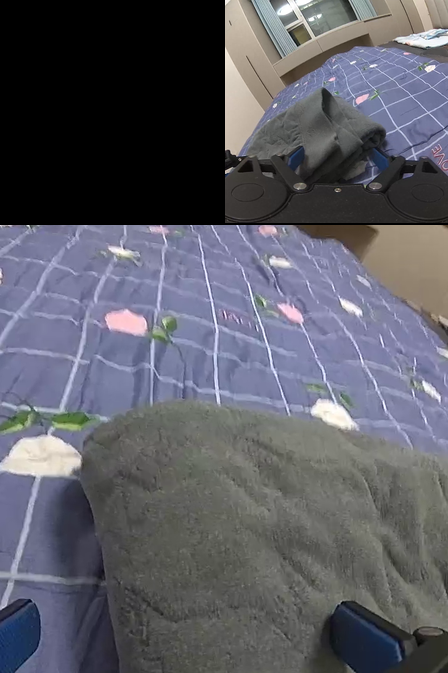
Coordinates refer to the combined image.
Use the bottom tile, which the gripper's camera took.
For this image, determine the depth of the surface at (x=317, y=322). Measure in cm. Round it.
Approx. 63 cm.
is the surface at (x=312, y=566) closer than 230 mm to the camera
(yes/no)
Yes.
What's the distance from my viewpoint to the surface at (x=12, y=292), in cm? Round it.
Approx. 39 cm.
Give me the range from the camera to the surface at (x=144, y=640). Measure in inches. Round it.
Approx. 5 in.
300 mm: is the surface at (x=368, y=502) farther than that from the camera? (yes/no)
No.
